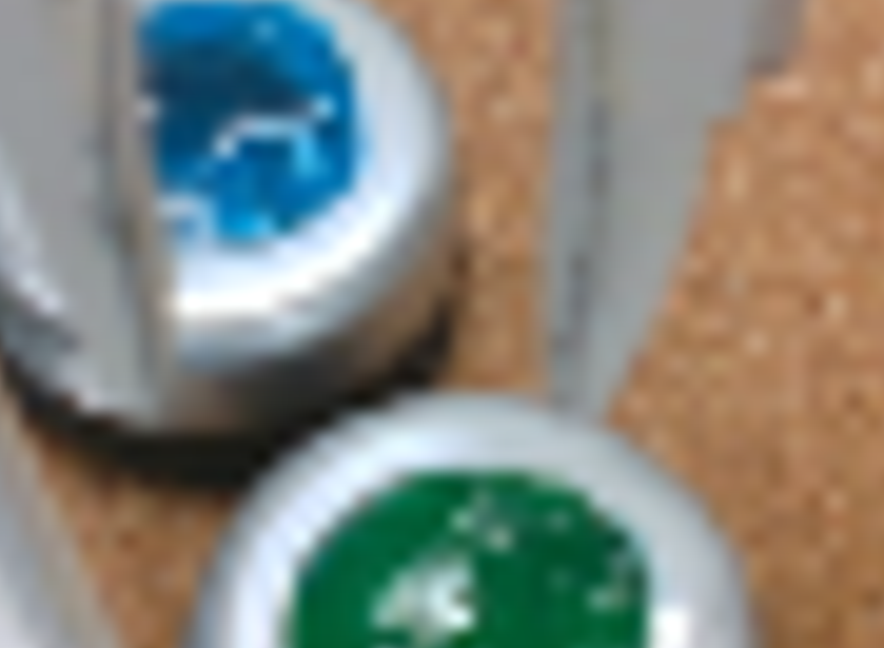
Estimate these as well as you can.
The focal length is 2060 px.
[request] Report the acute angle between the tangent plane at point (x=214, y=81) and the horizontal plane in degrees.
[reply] 10°.
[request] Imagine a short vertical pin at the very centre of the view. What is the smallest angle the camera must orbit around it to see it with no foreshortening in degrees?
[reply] 57°.
